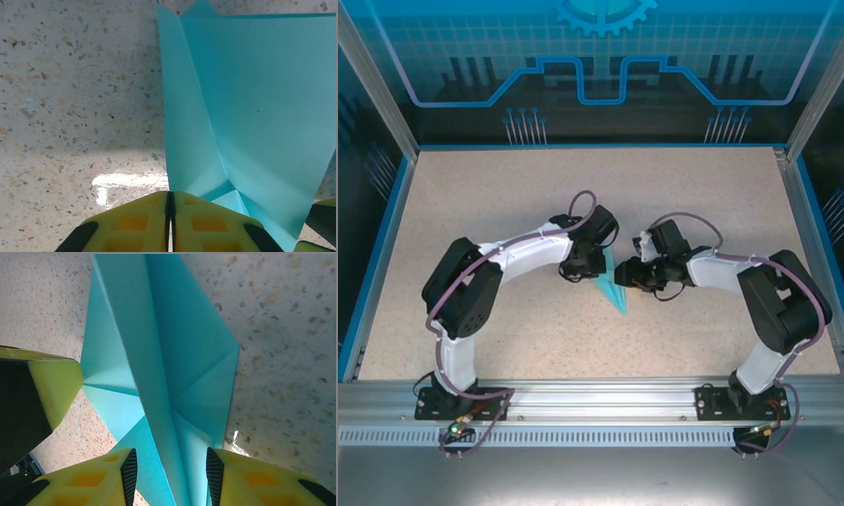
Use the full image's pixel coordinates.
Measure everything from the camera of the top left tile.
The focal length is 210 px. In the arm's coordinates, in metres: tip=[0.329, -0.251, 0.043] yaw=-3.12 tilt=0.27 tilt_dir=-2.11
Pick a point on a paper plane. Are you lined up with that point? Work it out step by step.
Paper plane: at (252, 105)
Going straight down, the gripper lands at: (165, 178)
Gap right in the image ≈ 0.051 m
Gap up in the image ≈ 0.039 m
Image right, in the arm's axes = (cos(yaw), sin(yaw)) = (cos(-3.12), sin(-3.12)) = (-1.000, -0.022)
Image up, in the arm's axes = (-sin(yaw), cos(yaw)) = (0.022, -1.000)
Move = gap right × image right + gap up × image up = 0.051 × (-1.000, -0.022) + 0.039 × (0.022, -1.000) = (-0.050, -0.040) m
Target = tip + move = (0.329, -0.251) + (-0.050, -0.040) = (0.279, -0.291) m
Distance to move = √((-0.050)² + (-0.040)²) = 0.064 m
Lined up (within 0.02 m)? 0.064 ≥ 0.02, so no
